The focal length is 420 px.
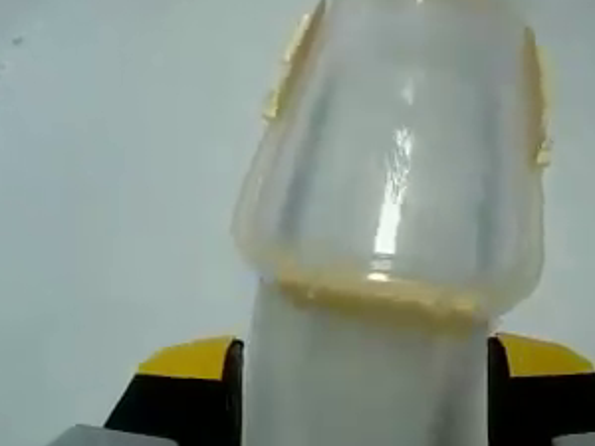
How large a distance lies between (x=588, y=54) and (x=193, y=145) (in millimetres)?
295

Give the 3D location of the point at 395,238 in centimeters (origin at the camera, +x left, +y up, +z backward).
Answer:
(-4.9, -0.8, -20.6)

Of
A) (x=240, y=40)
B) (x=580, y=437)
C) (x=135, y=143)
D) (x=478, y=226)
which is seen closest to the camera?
(x=580, y=437)

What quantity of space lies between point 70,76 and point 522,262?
351 mm

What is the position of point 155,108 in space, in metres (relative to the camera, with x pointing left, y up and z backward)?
(0.099, 0.073, -0.268)

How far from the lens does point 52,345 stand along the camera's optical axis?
0.674 feet

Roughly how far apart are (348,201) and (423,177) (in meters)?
0.043

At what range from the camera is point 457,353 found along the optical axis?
0.179m

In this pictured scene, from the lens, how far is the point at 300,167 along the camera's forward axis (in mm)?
231

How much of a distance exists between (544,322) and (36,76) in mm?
416

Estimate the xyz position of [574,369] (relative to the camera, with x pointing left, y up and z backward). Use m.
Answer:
(-0.063, -0.039, -0.081)

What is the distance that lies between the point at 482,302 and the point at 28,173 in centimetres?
30.2

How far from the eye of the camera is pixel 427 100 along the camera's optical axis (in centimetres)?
24.0

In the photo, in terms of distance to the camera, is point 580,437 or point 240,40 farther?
point 240,40

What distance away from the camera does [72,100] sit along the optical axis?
0.285 m

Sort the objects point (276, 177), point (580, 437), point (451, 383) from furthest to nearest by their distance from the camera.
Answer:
point (276, 177) > point (451, 383) > point (580, 437)

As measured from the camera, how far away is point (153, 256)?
0.726 feet

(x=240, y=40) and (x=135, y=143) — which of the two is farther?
(x=240, y=40)

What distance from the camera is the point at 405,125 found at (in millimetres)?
235

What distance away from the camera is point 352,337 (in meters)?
0.190

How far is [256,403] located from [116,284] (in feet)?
0.323

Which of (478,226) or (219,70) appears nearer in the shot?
(478,226)

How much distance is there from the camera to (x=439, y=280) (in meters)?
0.194
